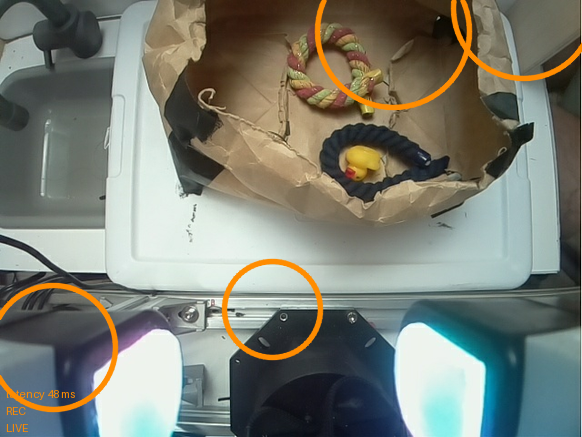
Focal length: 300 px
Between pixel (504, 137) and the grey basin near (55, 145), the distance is 39 cm.
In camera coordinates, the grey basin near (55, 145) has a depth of 30 cm.
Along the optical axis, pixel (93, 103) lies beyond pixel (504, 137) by 12 cm.
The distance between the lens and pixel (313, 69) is 29 cm.
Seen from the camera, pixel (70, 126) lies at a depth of 30 cm.
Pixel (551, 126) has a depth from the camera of 28 cm.
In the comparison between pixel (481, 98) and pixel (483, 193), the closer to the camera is pixel (481, 98).
